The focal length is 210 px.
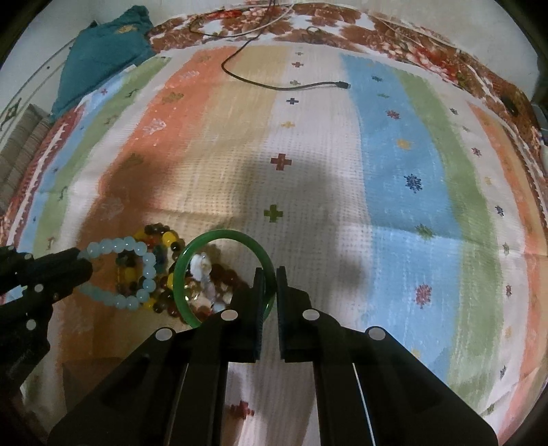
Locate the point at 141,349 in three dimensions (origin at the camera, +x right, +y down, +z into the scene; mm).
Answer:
(-45, 43, 53)

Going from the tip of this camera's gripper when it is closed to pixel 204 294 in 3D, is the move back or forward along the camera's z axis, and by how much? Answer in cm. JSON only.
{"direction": "forward", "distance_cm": 2.8}

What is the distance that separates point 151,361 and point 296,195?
163 millimetres

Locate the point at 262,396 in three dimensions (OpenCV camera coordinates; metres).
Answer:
(-0.008, 0.132, 0.123)

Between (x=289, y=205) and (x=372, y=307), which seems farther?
(x=289, y=205)

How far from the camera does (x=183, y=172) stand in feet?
0.670

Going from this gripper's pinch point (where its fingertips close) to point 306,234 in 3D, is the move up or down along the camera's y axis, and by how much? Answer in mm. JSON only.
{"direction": "up", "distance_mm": 29}

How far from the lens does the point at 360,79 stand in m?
0.267

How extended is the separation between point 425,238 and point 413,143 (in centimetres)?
13.0

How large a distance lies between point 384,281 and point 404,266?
0.025 meters

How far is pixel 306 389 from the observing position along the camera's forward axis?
122mm

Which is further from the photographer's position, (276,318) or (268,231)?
(268,231)

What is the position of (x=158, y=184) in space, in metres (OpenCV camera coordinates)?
(-0.124, -0.043, 0.200)

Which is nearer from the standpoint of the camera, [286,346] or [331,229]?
[286,346]

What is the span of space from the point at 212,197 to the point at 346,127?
0.171 m

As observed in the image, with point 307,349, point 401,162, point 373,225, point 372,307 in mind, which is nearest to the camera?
point 307,349

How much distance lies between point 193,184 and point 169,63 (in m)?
0.381

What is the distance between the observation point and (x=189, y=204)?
0.619ft

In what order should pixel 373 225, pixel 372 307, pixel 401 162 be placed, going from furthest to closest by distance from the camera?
pixel 401 162, pixel 373 225, pixel 372 307

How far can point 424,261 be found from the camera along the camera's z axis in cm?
15.2

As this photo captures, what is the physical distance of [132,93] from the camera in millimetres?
293

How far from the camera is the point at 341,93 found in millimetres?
247

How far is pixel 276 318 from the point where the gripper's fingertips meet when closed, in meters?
0.040

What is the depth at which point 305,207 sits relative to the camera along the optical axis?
0.178m

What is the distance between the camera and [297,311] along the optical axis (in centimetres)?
8.3

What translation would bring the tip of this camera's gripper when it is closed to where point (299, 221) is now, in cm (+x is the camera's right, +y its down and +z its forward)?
(2.1, -3.9, 4.5)

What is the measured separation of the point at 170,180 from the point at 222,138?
0.248 feet
